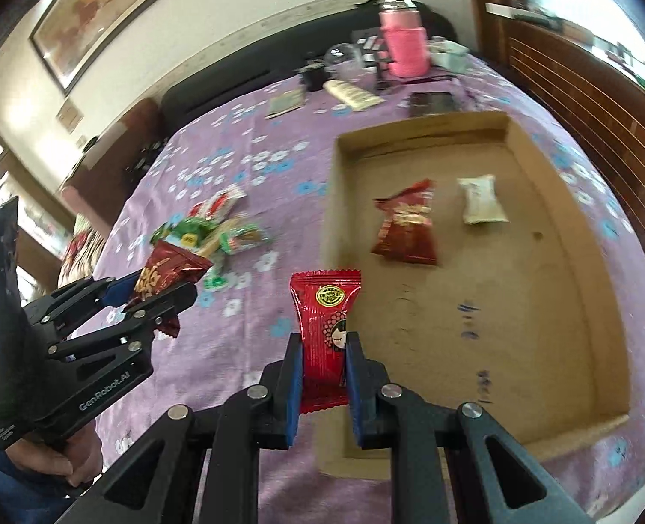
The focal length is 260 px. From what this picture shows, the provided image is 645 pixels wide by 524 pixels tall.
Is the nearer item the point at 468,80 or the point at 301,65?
the point at 468,80

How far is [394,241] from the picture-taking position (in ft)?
0.626

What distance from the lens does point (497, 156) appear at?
22.4 centimetres

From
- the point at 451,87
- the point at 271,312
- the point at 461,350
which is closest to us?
the point at 461,350

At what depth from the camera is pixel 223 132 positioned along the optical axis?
0.518m

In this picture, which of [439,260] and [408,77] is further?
[408,77]

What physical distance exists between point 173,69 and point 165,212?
1.718 meters

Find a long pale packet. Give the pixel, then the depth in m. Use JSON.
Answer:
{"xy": [352, 94], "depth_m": 0.383}

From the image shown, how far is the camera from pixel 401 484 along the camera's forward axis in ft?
0.134

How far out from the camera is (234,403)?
0.071 metres

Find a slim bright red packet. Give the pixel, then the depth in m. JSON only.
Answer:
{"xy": [325, 320], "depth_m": 0.116}

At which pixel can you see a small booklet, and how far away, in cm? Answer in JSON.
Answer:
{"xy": [287, 103], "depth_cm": 47.7}

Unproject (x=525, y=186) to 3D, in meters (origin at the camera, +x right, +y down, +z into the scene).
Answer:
(0.200, -0.077, 0.195)

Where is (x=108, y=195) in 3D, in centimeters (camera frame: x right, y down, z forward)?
(-122.0, -39.6, 109.9)

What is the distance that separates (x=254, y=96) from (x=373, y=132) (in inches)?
20.18

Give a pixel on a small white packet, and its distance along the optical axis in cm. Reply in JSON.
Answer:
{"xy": [482, 200], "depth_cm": 18.3}

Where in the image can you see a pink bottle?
(404,37)

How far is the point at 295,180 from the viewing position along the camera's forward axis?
320 mm

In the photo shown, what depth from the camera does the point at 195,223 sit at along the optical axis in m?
0.276

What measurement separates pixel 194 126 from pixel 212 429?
81.4 cm

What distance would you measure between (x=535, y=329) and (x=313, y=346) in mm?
157

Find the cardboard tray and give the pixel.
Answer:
(573, 255)

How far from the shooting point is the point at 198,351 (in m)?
0.230
